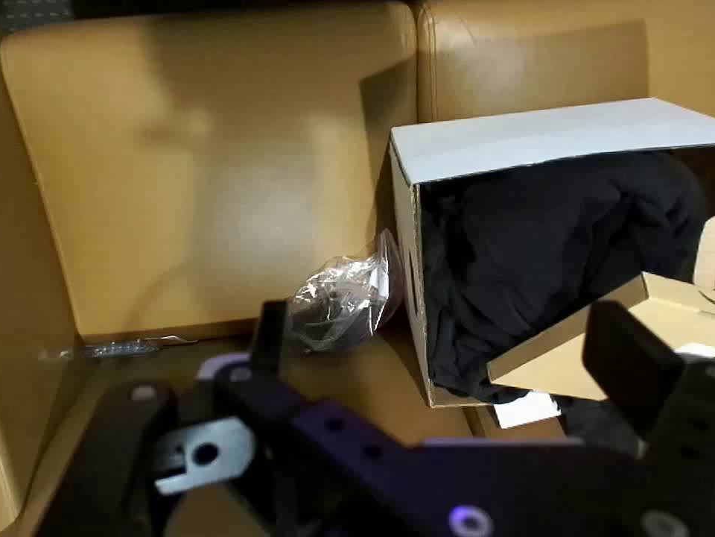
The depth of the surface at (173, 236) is 33 inches.
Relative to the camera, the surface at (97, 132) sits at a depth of 30 inches.
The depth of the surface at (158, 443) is 4 inches.
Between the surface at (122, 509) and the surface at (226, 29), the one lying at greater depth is the surface at (226, 29).
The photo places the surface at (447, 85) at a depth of 33 inches.
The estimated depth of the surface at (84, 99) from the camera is 30 inches.
